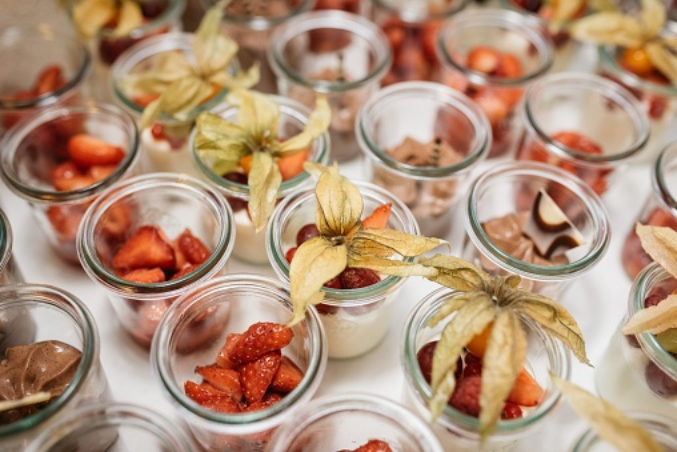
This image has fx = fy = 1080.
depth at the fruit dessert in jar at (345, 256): 47.1 centimeters
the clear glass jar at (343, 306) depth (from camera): 47.8 centimeters
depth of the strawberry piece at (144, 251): 51.3 centimeters
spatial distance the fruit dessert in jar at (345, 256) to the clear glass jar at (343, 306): 2.3 centimeters
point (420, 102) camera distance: 59.3 centimeters
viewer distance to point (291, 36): 61.8 centimeters
